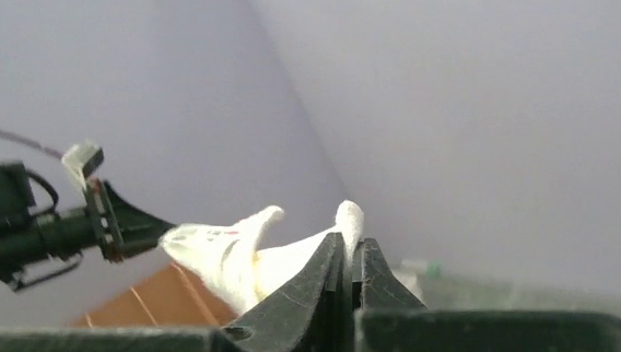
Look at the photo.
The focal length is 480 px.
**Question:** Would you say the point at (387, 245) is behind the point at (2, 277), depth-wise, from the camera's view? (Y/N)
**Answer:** Y.

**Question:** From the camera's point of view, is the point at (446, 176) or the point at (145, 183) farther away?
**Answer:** The point at (145, 183).

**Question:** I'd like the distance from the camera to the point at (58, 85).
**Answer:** 88.9 centimeters.

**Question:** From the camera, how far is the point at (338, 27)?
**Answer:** 89.1 centimeters.

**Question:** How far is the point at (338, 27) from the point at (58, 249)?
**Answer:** 58.1 centimeters.

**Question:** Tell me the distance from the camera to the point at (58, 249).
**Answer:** 61.7 centimeters.

